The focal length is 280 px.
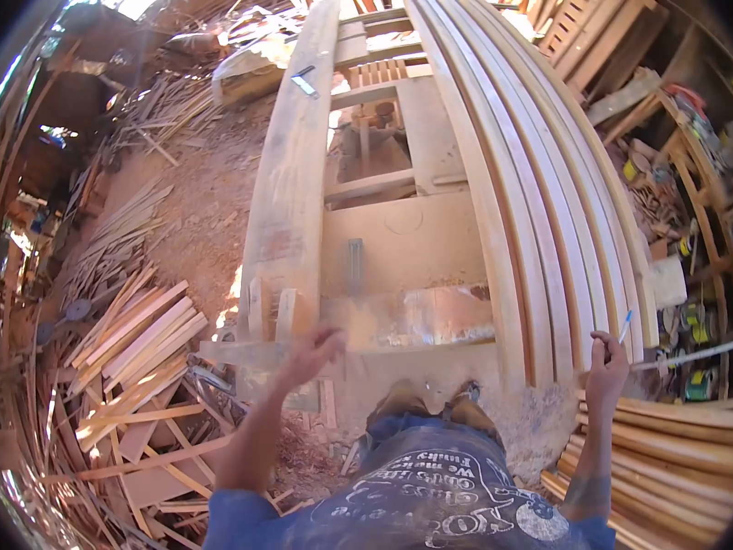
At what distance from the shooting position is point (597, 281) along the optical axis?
406mm

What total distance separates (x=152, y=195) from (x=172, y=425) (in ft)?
8.088

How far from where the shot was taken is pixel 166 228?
2125 millimetres

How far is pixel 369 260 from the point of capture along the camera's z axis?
647mm

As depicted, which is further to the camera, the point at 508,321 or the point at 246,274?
the point at 246,274

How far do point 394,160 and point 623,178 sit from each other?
5.506ft

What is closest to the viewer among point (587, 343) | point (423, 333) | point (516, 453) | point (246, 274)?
point (587, 343)

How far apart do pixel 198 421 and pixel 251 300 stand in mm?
1414

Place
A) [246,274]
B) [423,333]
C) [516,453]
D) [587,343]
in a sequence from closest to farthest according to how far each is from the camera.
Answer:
[587,343], [423,333], [246,274], [516,453]

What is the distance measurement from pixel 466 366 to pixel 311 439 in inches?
35.75

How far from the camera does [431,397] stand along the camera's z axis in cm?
131.1

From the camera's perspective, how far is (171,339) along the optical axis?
1497mm

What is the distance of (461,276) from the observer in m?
0.606

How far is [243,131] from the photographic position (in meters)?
2.236

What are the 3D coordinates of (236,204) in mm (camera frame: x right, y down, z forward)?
(-989, -545, 1939)

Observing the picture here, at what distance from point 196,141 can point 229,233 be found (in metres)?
1.493

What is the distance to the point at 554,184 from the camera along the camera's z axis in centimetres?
47.5

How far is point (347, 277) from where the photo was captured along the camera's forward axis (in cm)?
65.1

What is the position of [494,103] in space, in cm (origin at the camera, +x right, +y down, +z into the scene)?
(32.4, -44.0, 56.6)

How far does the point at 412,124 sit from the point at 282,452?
1.664 meters

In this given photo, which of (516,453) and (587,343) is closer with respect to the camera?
(587,343)

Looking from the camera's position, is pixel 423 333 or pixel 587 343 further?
pixel 423 333

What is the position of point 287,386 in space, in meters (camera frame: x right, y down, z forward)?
(-0.111, 0.154, 0.361)
